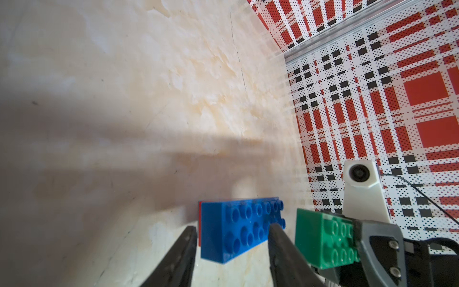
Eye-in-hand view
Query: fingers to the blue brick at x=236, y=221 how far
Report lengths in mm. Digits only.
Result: 11
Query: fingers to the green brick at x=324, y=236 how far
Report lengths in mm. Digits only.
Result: 67
